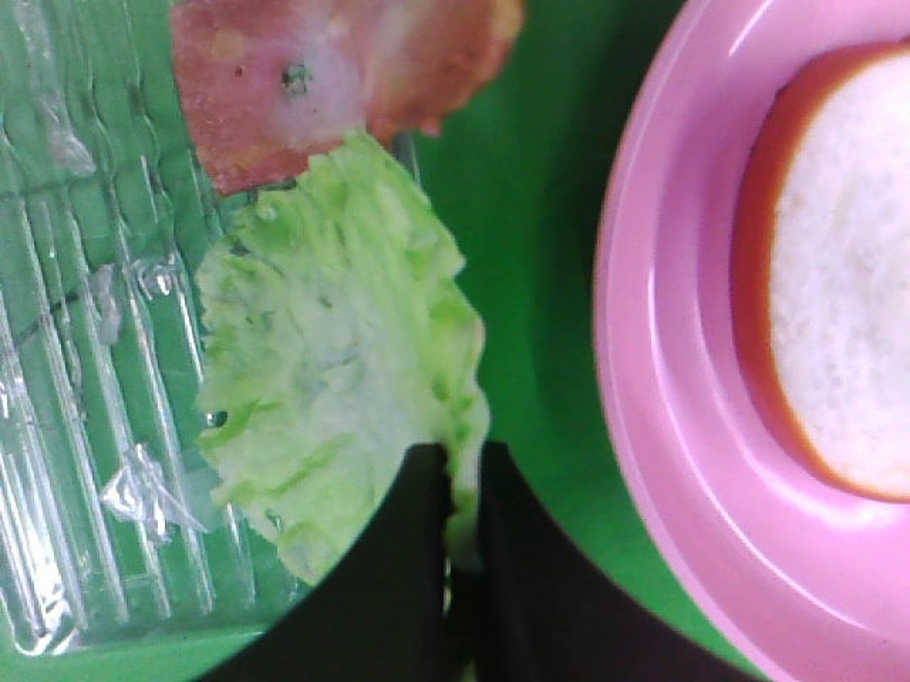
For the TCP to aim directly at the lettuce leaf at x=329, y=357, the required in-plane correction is 25 millimetres to the left and 13 millimetres up.
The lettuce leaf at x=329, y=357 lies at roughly 143 millimetres from the camera.
